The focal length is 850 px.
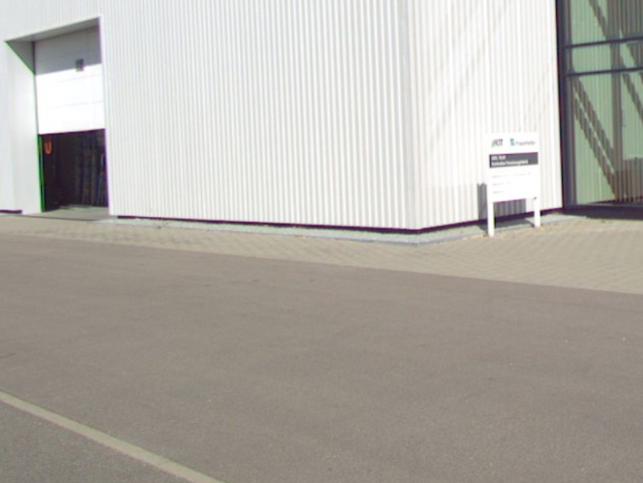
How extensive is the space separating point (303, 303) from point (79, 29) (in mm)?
15188

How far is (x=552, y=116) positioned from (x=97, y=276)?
26.1ft

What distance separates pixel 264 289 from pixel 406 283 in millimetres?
1551

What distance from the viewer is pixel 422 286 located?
904cm

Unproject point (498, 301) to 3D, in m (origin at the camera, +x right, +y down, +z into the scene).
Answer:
(1.66, 0.55, 7.88)

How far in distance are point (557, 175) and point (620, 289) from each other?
7.23 m

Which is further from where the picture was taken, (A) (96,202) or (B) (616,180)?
(A) (96,202)

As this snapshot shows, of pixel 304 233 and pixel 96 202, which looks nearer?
pixel 304 233

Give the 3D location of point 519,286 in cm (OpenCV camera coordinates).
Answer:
(200, 45, 844)

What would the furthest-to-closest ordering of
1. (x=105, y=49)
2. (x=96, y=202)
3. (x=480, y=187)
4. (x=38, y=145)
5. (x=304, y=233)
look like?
(x=96, y=202) → (x=38, y=145) → (x=105, y=49) → (x=304, y=233) → (x=480, y=187)

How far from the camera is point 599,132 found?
15.7 m

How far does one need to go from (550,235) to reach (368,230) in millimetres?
2839

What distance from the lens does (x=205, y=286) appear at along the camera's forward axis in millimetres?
10247

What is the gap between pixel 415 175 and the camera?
1249 centimetres

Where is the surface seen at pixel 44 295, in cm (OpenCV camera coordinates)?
(-307, 56, 1047)

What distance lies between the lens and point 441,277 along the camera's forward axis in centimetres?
939

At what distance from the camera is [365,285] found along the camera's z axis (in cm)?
933

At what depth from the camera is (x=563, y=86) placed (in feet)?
48.0

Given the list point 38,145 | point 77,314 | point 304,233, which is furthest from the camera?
point 38,145

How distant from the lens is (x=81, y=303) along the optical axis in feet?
32.2

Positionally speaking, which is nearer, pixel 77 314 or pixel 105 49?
pixel 77 314

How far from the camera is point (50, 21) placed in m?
21.2

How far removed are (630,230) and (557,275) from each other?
4.35m
